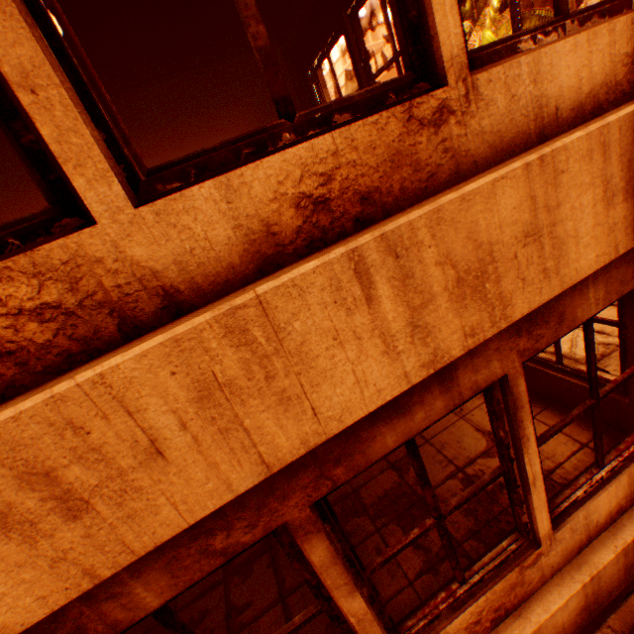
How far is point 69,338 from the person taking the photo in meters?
1.01

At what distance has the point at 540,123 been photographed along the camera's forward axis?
1.46 meters

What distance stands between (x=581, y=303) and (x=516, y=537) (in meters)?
1.76

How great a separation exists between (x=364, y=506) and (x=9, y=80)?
4.11 metres

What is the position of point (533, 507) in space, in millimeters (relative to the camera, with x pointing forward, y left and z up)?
(2166, -1479, -1303)

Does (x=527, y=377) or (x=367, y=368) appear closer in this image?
(x=367, y=368)

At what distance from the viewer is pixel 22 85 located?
33.3 inches

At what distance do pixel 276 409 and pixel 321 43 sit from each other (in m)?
5.44

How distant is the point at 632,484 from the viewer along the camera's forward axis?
2.59 metres

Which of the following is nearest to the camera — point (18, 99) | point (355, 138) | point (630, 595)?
point (18, 99)

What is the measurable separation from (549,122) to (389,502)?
3588 millimetres

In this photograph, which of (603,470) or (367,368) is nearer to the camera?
(367,368)

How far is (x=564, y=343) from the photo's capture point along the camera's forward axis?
5023 millimetres

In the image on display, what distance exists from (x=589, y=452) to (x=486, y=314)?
295 cm

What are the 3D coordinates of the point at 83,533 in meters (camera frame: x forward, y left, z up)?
(1.04, 0.76, -0.71)

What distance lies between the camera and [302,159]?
1.13m

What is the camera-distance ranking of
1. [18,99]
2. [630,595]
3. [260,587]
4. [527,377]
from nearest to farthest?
[18,99]
[630,595]
[260,587]
[527,377]

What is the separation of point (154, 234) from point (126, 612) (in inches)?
60.1

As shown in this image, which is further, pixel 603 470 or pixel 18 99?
pixel 603 470

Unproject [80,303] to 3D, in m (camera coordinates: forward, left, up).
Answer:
(1.00, 0.75, 0.04)

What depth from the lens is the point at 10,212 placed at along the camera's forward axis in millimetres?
8148

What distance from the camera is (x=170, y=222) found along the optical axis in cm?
104

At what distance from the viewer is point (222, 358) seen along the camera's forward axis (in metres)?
1.06
